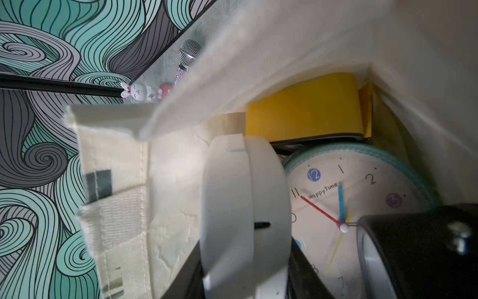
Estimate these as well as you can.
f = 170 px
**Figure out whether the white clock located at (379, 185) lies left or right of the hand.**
Right.

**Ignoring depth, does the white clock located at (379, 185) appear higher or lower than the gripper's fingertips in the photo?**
Higher.

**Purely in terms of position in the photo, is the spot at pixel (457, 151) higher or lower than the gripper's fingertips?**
Higher.

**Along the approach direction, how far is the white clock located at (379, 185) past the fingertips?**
Roughly 3.0 cm.

